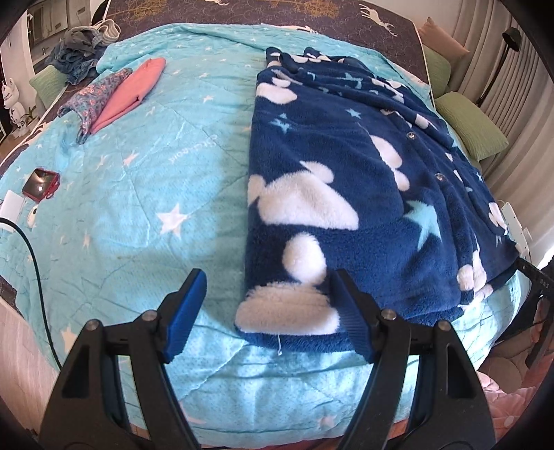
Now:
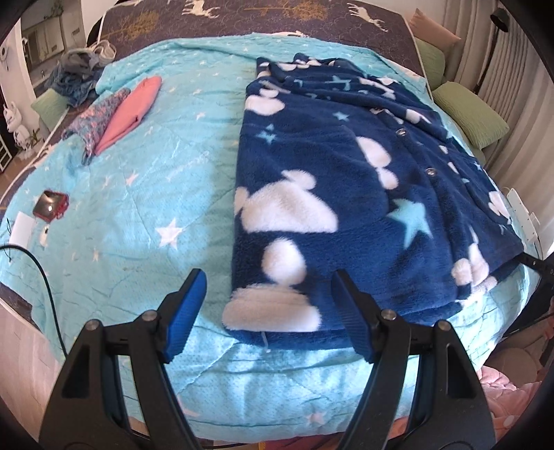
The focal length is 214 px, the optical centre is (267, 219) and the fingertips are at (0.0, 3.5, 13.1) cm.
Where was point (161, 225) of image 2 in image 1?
[162, 210]
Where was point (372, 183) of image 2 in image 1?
[388, 183]
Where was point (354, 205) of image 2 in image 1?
[372, 203]
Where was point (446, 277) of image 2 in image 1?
[452, 281]
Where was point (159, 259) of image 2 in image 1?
[159, 248]
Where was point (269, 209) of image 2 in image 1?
[290, 200]
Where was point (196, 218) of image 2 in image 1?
[202, 205]
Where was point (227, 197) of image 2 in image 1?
[237, 184]
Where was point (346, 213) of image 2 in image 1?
[366, 211]
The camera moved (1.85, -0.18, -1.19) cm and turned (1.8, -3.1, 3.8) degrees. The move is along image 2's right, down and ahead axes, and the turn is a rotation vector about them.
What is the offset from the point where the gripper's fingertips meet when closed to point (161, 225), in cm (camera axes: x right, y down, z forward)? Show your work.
Match in image 1: (162, 210)
Lens distortion: too large to triangulate
Estimated depth ≈ 17.0 cm
Right of the camera ≈ -9.3 cm
Down from the camera ≈ 0.5 cm
Offset = (right, down, depth) − fingertips = (-9.3, 0.5, 17.0) − (0.0, 3.5, 13.1) = (-9.3, -3.0, 3.9) cm
Between the fingers? no
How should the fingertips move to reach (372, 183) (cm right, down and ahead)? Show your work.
Match in image 1: (388, 183)
Lens distortion: too large to triangulate
Estimated depth ≈ 16.6 cm
Right of the camera ≈ 8.9 cm
Down from the camera ≈ -3.0 cm
Offset = (right, down, depth) − fingertips = (8.9, -3.0, 16.6) − (0.0, 3.5, 13.1) = (8.9, -6.5, 3.5) cm
Between the fingers? no
